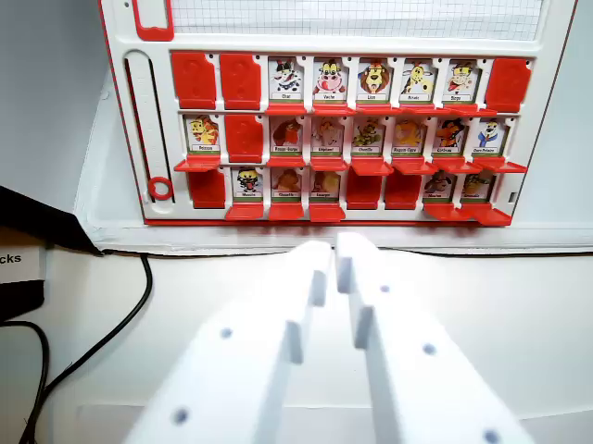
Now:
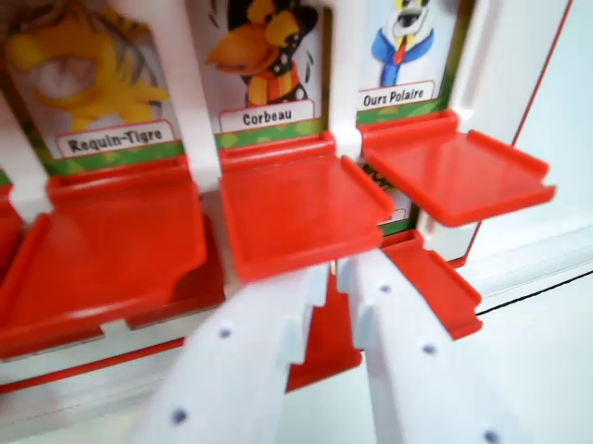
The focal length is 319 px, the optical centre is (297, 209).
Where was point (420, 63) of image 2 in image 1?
[493, 141]
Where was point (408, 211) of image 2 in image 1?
[486, 194]
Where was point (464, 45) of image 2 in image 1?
[506, 138]
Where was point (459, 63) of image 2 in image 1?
[505, 142]
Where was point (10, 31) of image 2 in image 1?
[398, 124]
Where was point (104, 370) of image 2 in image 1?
[365, 228]
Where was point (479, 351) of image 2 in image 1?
[517, 275]
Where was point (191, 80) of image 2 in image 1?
[431, 138]
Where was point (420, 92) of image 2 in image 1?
[492, 150]
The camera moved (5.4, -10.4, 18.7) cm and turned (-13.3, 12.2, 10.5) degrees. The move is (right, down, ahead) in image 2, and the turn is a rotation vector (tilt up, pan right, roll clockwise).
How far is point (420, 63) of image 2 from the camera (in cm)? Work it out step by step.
In image 1: (493, 141)
Lens distortion: small
Corrected for the turn = (493, 141) rotated by (13.3, -12.2, -10.5) degrees = (400, 40)
Disparity in y = 40 - 63 = -23 px
Pixels from centre = 40 - 209 = -169 px
Depth = (focal length * move down - pixels from centre * move ahead) / disparity = (319 * (-10.4) - (-169) * 18.7) / (-23) = (-3317.6 - (-3160.3)) / (-23) = -157.3 / (-23) = 6.8 cm
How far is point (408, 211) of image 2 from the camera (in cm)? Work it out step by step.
In image 1: (486, 194)
Lens distortion: small
Corrected for the turn = (486, 194) rotated by (13.3, -12.2, -10.5) degrees = (398, 96)
Disparity in y = 96 - 211 = -115 px
Pixels from centre = 96 - 209 = -113 px
Depth = (focal length * move down - pixels from centre * move ahead) / disparity = (319 * (-10.4) - (-113) * 18.7) / (-115) = (-3317.6 - (-2113.1)) / (-115) = -1204.5 / (-115) = 10.5 cm
